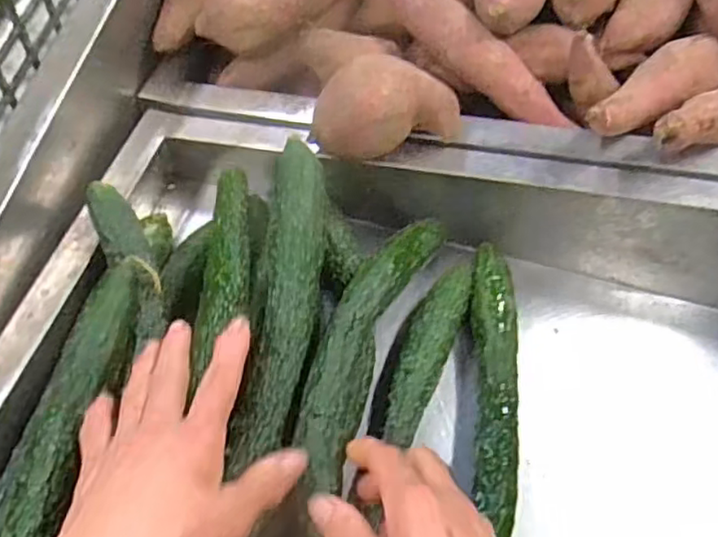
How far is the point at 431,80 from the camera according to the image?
46.6cm

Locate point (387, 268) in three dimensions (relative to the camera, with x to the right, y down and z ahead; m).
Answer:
(0.020, 0.000, 0.465)

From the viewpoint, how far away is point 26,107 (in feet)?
1.494

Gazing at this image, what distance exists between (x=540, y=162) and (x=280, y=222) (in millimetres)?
205

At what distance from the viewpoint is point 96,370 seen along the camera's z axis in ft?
1.293

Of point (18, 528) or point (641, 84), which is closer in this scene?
point (18, 528)

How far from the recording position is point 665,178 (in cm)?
47.0

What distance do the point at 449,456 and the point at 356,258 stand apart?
16.1 cm

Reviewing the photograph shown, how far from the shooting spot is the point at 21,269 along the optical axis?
0.457 m

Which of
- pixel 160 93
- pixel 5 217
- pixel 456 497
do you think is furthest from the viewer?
pixel 160 93

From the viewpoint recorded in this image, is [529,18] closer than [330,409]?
No

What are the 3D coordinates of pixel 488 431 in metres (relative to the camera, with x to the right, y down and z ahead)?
(0.087, 0.109, 0.434)

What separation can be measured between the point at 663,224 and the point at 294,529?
0.335m

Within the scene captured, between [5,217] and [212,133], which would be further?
[212,133]

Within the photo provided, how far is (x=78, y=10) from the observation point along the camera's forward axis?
496mm

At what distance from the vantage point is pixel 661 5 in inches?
19.52

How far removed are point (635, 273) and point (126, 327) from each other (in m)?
0.397

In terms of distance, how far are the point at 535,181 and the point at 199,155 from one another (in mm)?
280

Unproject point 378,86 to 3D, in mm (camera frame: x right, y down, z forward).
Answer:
(14, -127, 449)

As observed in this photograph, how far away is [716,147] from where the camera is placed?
472mm

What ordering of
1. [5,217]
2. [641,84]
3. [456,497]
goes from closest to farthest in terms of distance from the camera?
1. [456,497]
2. [5,217]
3. [641,84]

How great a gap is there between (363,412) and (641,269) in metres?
0.260

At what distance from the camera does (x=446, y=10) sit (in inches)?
19.69
